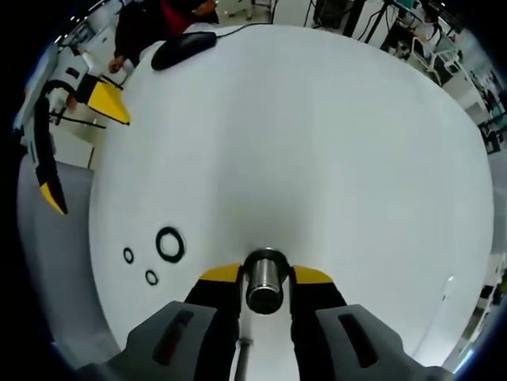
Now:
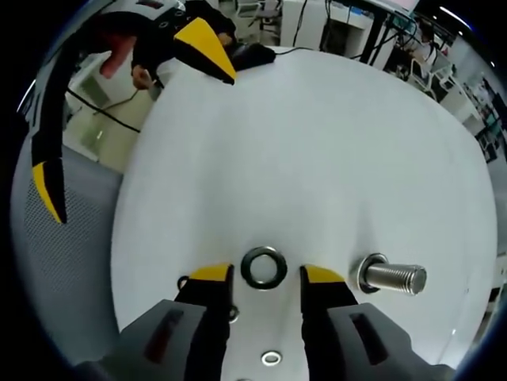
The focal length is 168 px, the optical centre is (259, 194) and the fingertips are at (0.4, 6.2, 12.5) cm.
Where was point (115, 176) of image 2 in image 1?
[89, 172]
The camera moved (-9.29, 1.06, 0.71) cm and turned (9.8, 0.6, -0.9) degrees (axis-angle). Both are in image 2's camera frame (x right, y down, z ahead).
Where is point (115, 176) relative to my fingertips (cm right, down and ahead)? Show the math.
In image 1: (89, 172)
Lens distortion: too large to triangulate
Depth ≈ 14.8 cm
Right of the camera ≈ -17.5 cm
Down from the camera ≈ -2.1 cm
Offset = (right, down, depth) − fingertips = (-17.5, -2.1, 14.8) − (0.4, 6.2, 12.5) = (-17.9, -8.3, 2.3) cm
Would the fingertips close on that exact spot? no
